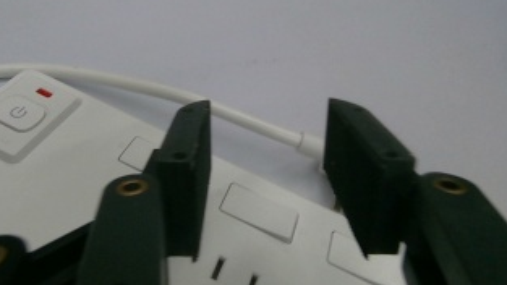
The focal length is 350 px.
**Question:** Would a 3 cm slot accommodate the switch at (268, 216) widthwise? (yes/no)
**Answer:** Yes.

